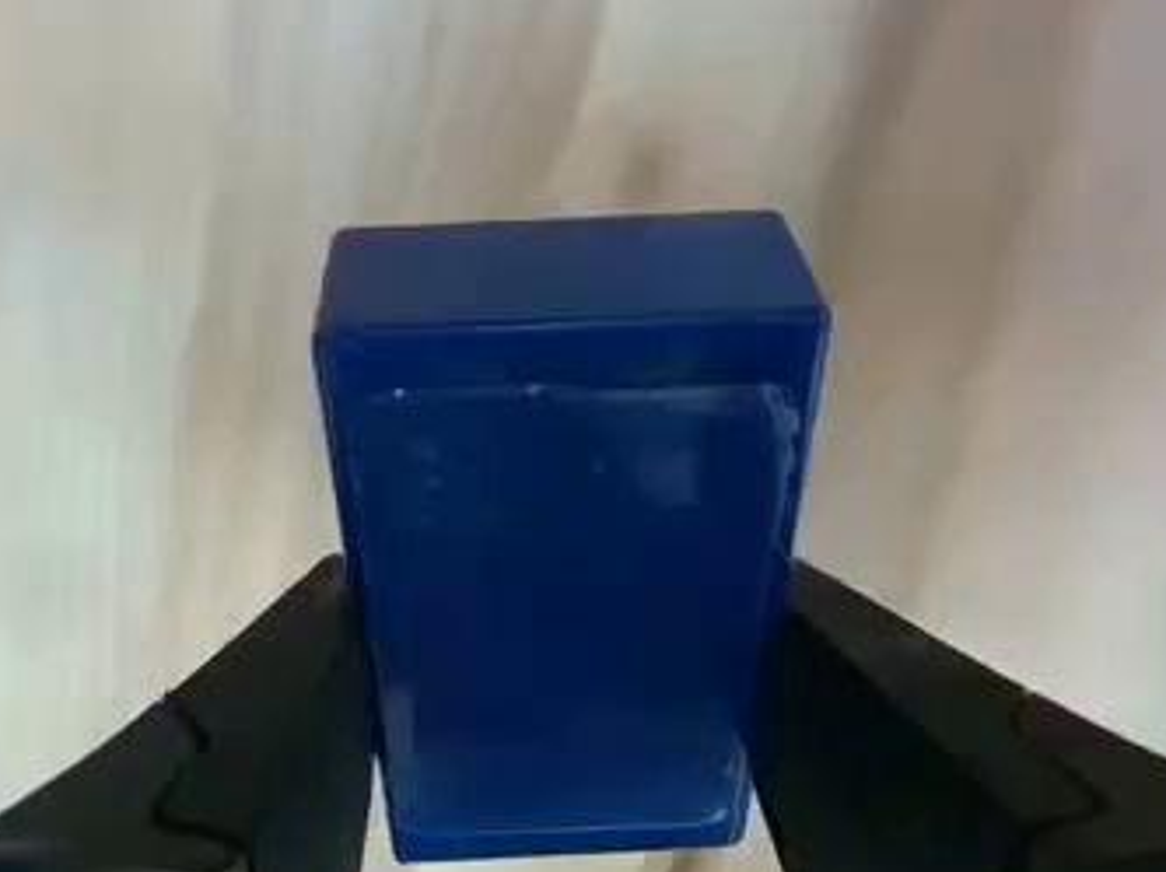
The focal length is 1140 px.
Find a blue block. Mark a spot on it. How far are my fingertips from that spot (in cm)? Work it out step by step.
Where the fingertips would meet: pixel (580, 612), depth ≈ 10.9 cm
Blue block: pixel (565, 362), depth ≈ 7.8 cm
Forward = object depth - fingertip depth = 7.8 - 10.9 = -3.1 cm
Right of the fingertips ≈ -0.4 cm
Down from the fingertips ≈ -2.2 cm
Distance = √(forward² + right² + down²) = √((-3.1)² + (-0.4)² + (-2.2)²) = 3.8 cm
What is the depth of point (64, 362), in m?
0.159
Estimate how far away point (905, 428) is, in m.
0.154
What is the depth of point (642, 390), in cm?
7.9
